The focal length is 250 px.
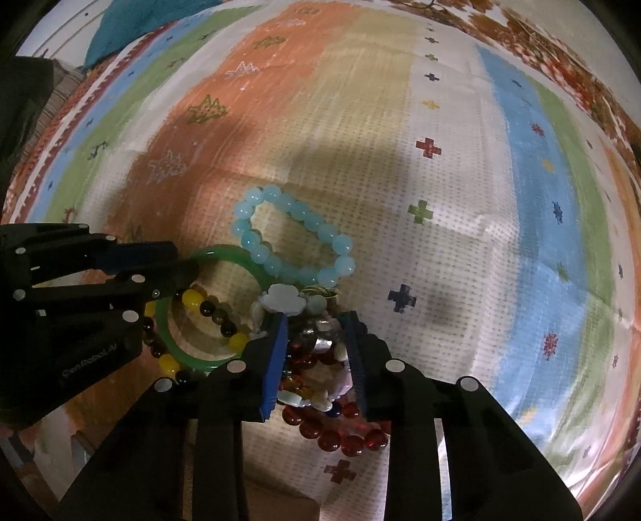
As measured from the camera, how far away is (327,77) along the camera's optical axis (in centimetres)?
17.9

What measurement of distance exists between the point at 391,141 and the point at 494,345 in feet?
0.509

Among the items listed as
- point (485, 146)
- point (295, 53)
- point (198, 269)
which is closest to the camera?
point (198, 269)

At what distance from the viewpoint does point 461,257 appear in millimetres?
134

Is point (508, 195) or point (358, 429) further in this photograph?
point (508, 195)

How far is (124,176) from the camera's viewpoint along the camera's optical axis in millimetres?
156

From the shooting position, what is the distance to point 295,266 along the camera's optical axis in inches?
5.46

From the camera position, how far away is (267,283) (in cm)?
13.6

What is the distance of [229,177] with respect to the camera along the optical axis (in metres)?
0.154

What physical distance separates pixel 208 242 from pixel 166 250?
28mm

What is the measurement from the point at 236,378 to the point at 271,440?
8.0 cm

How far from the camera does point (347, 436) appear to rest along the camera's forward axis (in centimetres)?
11.0

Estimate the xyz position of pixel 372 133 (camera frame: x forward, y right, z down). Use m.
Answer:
(0.160, 0.038, -0.094)

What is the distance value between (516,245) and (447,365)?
9.9 cm

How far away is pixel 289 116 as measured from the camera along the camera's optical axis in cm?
16.7

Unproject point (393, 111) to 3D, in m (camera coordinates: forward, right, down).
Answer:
(0.166, 0.059, -0.122)

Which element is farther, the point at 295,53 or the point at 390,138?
the point at 295,53
